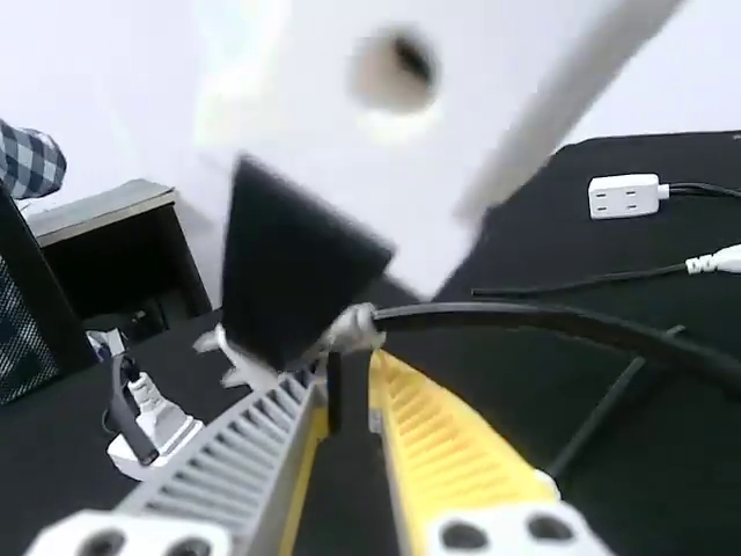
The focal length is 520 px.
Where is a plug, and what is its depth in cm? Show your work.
Pixel: (626, 196)
Opposite edges: (588, 198), (668, 193)
Apparent size = √((668 - 588)² + (198 - 193)²) = 80 px
Actual size ≈ 6.3 cm
Depth = focal length × actual size / apparent size = 520 × 6.3 / 80 = 41.0 cm
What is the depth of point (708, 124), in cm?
59.8
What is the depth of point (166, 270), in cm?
145.2
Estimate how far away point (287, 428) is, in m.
0.100
